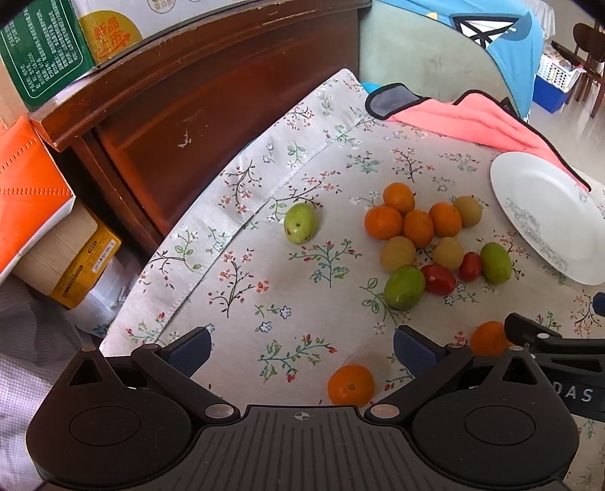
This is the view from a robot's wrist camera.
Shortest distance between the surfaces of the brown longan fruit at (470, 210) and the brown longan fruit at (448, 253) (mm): 35 millimetres
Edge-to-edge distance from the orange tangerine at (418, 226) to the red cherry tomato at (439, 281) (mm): 21 millimetres
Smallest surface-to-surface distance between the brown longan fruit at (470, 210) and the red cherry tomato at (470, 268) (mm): 37 millimetres
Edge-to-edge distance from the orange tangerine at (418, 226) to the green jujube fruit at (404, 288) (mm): 28 millimetres
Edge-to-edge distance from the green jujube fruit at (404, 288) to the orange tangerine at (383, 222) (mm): 33 millimetres
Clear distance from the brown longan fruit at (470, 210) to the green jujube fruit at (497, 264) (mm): 31 millimetres
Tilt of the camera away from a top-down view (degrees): 36 deg
